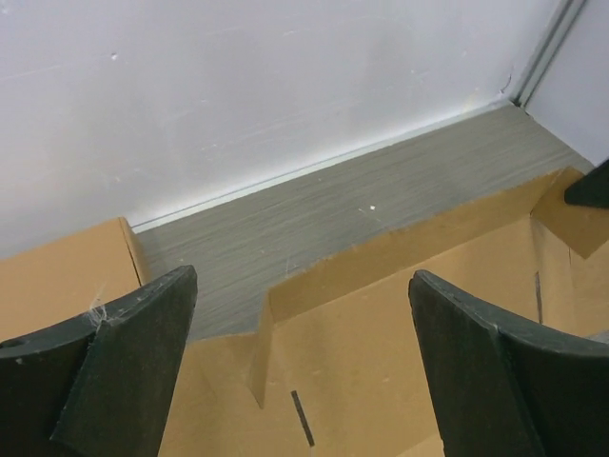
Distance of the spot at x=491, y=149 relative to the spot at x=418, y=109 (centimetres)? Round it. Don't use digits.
fifteen centimetres
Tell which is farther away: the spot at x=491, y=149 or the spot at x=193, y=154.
the spot at x=491, y=149
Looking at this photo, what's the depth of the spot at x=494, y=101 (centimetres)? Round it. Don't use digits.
seventy-three centimetres
